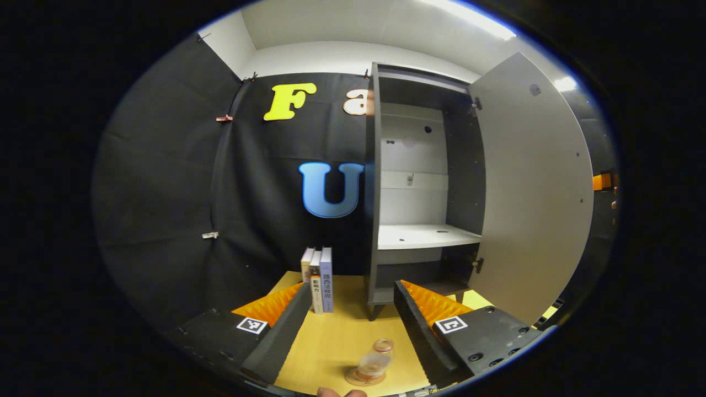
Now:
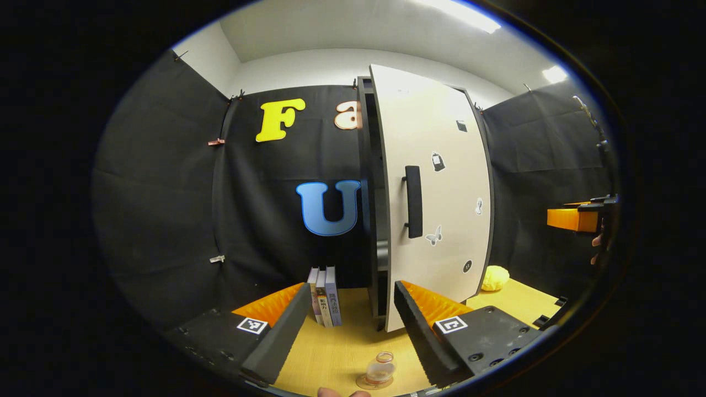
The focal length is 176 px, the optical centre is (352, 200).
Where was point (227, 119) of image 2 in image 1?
[237, 98]
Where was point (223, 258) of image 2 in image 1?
[216, 234]
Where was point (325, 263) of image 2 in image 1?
[322, 243]
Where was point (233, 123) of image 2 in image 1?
[242, 102]
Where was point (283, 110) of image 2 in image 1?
[294, 92]
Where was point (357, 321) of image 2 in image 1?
[349, 304]
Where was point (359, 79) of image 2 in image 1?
[374, 67]
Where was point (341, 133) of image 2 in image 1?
[349, 118]
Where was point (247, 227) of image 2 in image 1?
[245, 205]
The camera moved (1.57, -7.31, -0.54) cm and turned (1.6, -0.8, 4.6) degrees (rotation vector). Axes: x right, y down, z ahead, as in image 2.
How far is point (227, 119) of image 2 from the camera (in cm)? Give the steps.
In image 1: (237, 98)
Lens distortion: too large to triangulate
Estimated depth ≈ 78.4 cm
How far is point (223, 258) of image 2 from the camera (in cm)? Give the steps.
In image 1: (216, 234)
Lens distortion: too large to triangulate
Estimated depth ≈ 73.1 cm
